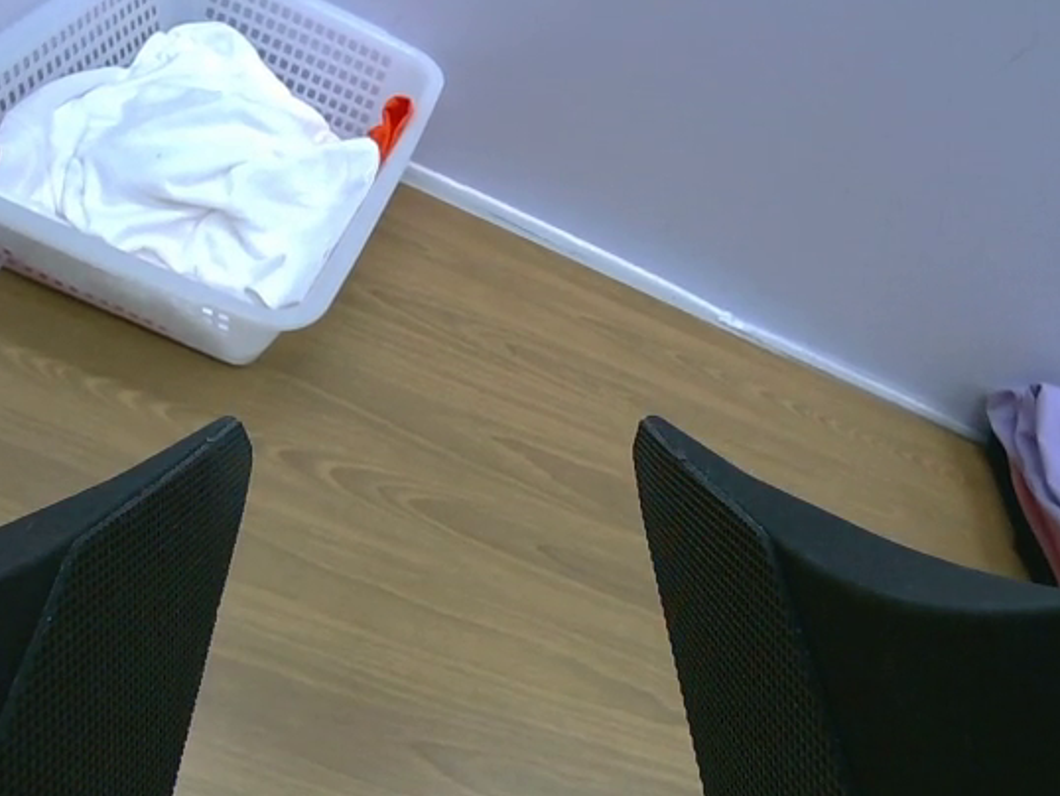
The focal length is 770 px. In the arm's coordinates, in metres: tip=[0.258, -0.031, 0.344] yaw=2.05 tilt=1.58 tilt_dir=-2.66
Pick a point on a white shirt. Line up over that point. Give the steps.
White shirt: pixel (180, 154)
Spot straight below the gripper: (217, 779)
Offset right in the picture ≈ -0.108 m
Offset up in the picture ≈ 0.358 m
Picture right, in the arm's axes = (cos(yaw), sin(yaw)) = (cos(2.05), sin(2.05)) = (-0.461, 0.887)
Picture up, in the arm's axes = (-sin(yaw), cos(yaw)) = (-0.887, -0.461)
Move = offset right × picture right + offset up × picture up = -0.108 × (-0.461, 0.887) + 0.358 × (-0.887, -0.461) = (-0.268, -0.261) m
New position = tip + move = (0.258, -0.031) + (-0.268, -0.261) = (-0.010, -0.292) m
Length of the move = √((-0.268)² + (-0.261)²) = 0.374 m
Already lined up (within 0.02 m)? 0.374 ≥ 0.02, so no
